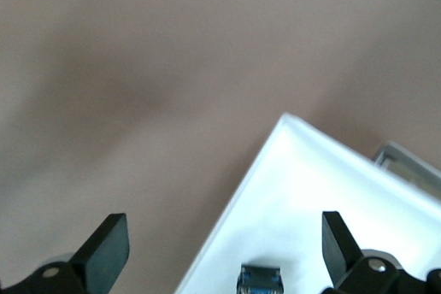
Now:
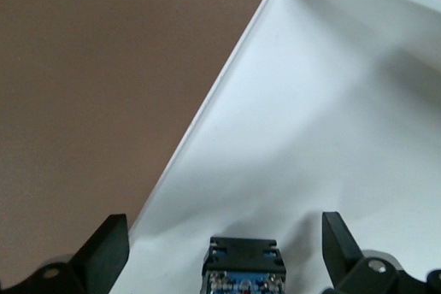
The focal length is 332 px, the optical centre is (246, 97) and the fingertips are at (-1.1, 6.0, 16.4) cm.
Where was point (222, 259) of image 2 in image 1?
[248, 280]
